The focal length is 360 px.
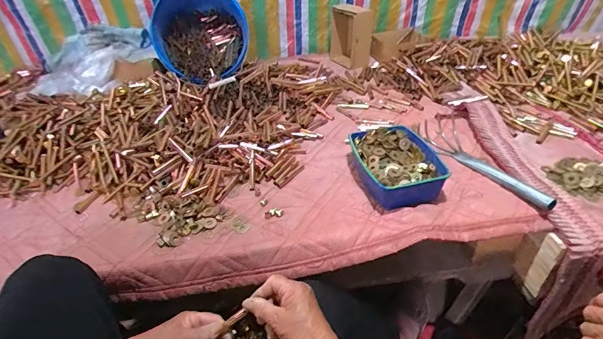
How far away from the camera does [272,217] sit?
2.204 feet

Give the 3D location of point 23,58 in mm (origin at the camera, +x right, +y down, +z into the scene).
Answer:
(-876, -350, 1142)

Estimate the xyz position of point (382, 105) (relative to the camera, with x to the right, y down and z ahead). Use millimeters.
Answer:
(227, -181, 1021)

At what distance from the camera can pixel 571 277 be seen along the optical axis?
64.0 cm

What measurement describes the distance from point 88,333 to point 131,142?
0.39 meters

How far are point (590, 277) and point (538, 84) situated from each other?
577 mm

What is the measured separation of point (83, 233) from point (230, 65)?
0.62 m

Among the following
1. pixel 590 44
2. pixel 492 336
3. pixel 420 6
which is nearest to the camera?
pixel 492 336

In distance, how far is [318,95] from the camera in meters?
1.05

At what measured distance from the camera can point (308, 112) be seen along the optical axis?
0.99 meters

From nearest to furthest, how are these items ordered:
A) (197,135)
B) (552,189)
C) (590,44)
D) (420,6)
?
(552,189) → (197,135) → (590,44) → (420,6)

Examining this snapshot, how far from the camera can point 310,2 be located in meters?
1.30

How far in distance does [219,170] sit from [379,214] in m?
0.34

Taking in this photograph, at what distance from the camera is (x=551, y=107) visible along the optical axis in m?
0.95

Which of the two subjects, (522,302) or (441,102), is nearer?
(522,302)

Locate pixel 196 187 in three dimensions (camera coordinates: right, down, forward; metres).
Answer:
(-0.207, 0.036, 0.714)

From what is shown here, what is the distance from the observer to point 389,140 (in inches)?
30.69

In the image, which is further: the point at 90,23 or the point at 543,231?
the point at 90,23

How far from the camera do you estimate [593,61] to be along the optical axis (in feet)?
3.21

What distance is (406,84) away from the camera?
107.5cm

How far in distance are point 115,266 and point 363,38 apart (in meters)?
0.99

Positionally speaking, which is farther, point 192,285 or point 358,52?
point 358,52

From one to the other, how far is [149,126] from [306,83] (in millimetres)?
466
